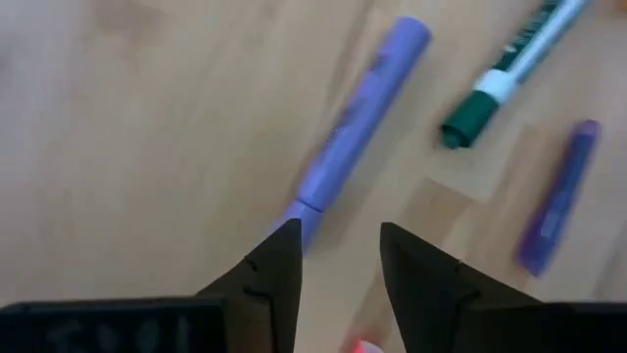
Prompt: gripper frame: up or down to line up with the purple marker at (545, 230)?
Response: Go down.

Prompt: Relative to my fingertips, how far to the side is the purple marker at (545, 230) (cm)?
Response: 11.1 centimetres to the right, roughly.

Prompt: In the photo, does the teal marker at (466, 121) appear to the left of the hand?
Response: No.

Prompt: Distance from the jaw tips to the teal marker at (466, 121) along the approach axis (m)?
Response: Looks like 0.049 metres.

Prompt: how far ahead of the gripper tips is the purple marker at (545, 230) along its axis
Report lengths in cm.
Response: Close to 5.1 centimetres.

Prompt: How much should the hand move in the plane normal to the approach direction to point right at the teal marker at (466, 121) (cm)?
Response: Go 5.9 centimetres to the right and 3.1 centimetres up.

